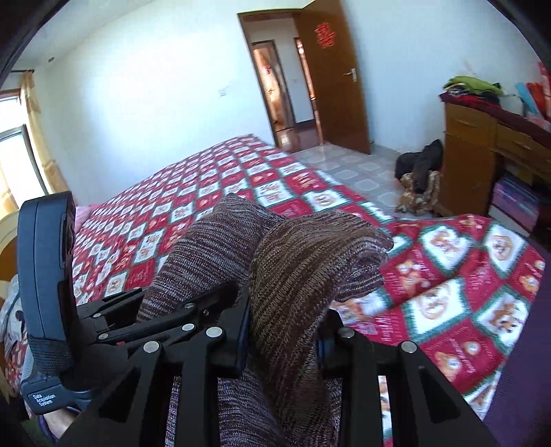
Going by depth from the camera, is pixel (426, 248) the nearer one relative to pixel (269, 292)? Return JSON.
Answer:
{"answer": false}
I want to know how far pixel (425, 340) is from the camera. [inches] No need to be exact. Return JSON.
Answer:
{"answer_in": 7}
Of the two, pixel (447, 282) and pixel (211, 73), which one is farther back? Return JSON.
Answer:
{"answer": "pixel (211, 73)"}
